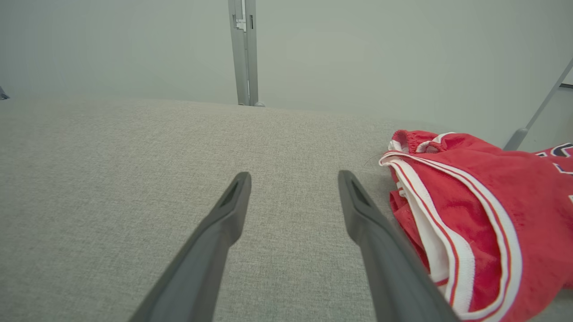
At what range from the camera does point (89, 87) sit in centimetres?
78.7

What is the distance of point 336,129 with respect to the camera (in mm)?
368

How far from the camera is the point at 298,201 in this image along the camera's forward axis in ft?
0.759

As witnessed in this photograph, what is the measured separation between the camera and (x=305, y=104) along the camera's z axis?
0.769 m

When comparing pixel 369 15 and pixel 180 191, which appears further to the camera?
pixel 369 15

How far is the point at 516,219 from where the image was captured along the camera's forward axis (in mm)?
171

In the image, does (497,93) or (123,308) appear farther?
(497,93)

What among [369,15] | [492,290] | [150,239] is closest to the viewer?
[492,290]

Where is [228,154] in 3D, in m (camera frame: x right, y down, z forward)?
(-0.075, -0.007, 0.287)

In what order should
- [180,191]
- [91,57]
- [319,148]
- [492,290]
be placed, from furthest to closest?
1. [91,57]
2. [319,148]
3. [180,191]
4. [492,290]

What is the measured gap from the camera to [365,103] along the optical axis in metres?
0.742

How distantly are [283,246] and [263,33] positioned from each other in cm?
65.5

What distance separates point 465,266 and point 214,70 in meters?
0.770

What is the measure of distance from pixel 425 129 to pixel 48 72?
1.218 m

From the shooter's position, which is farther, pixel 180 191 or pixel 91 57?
pixel 91 57

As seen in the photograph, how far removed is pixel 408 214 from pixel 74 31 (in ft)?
3.397

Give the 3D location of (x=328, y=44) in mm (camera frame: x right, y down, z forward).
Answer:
(127, -345, 653)

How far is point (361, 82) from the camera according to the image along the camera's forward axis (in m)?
0.707

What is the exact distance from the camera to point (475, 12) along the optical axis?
1.849 feet

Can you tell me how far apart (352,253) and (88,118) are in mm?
455

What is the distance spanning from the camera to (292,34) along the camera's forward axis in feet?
2.131

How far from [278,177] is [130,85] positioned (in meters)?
0.799

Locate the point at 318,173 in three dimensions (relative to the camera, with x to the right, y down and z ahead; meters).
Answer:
(0.040, 0.016, 0.268)
